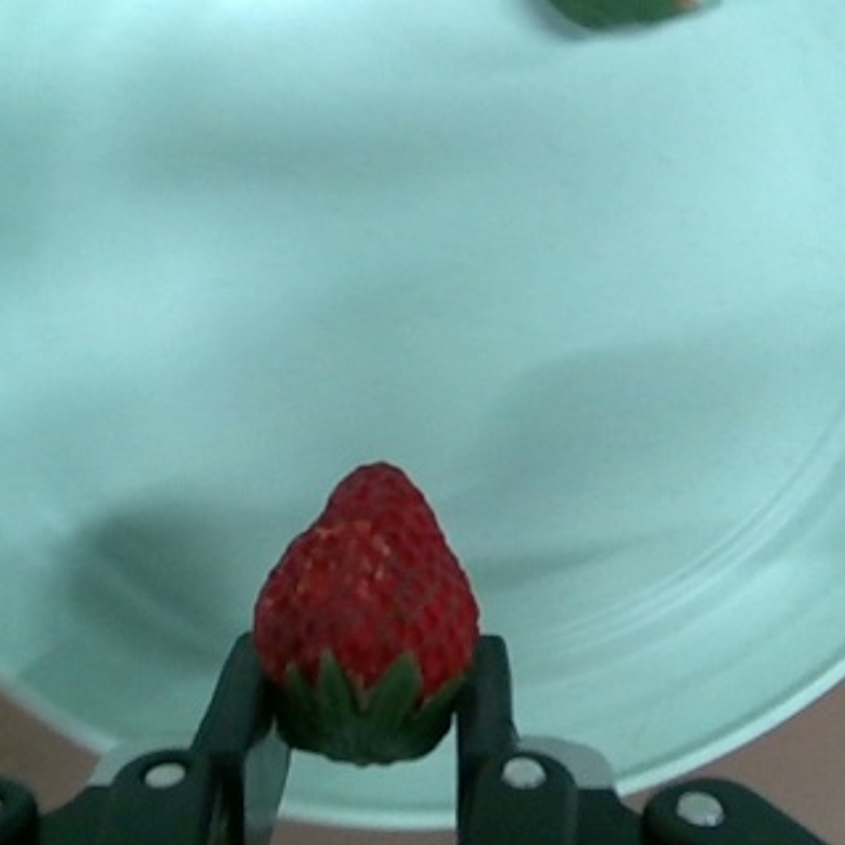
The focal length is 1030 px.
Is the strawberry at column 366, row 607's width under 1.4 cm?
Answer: No
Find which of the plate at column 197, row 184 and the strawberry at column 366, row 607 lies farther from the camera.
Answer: The plate
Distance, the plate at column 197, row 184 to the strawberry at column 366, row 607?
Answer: 0.073 m
